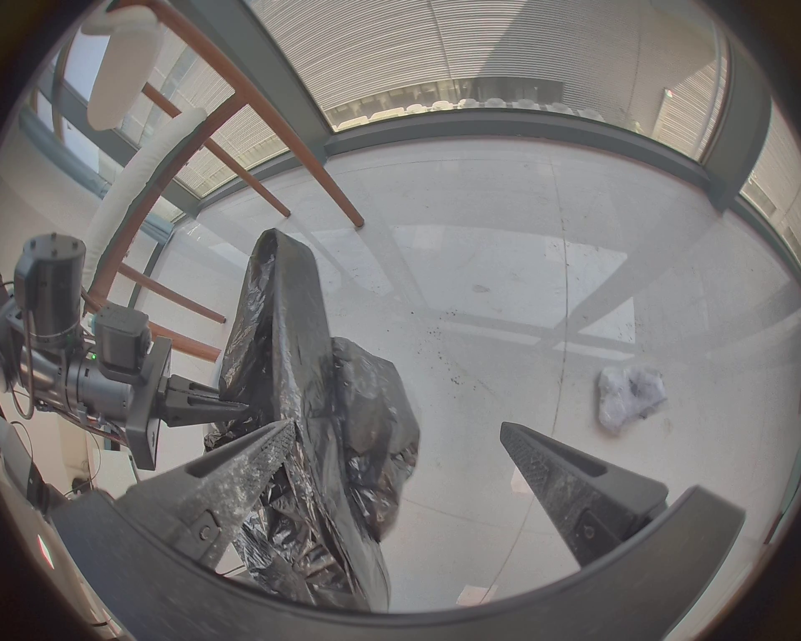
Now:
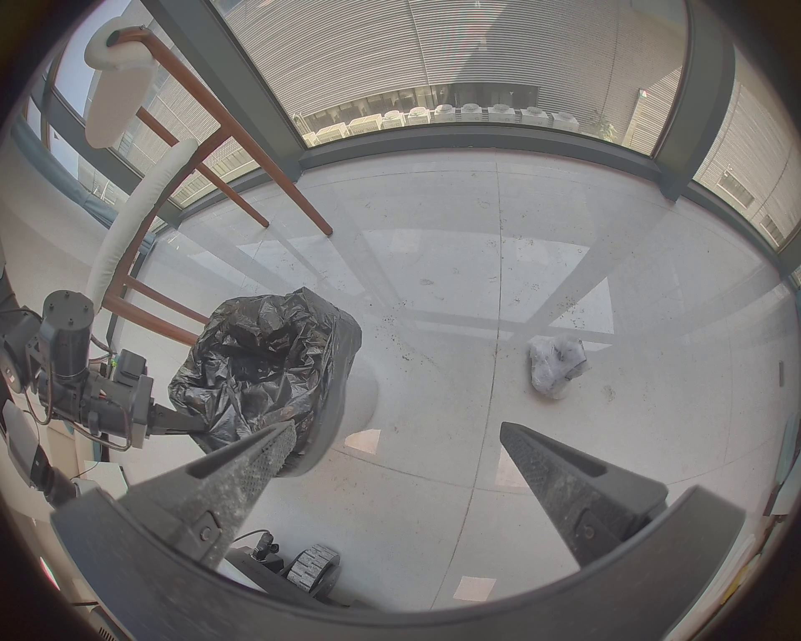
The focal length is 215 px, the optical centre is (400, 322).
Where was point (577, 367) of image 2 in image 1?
[655, 405]
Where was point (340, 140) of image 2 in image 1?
[368, 124]
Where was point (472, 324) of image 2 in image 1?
[536, 344]
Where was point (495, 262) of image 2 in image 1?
[559, 269]
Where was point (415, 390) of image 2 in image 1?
[465, 421]
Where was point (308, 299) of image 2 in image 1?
moved
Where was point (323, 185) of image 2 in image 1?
[350, 172]
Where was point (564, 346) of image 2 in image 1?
[642, 378]
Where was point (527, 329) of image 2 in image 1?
[595, 352]
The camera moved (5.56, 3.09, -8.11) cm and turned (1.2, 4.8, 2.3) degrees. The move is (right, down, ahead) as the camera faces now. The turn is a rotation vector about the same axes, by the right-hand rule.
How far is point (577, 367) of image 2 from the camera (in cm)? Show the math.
Same point in image 1: (655, 405)
Lens distortion: too large to triangulate
Depth by eye ≈ 27.0 cm
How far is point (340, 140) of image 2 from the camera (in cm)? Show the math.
Same point in image 1: (368, 124)
Lens distortion: too large to triangulate
Depth by eye ≈ 71.7 cm
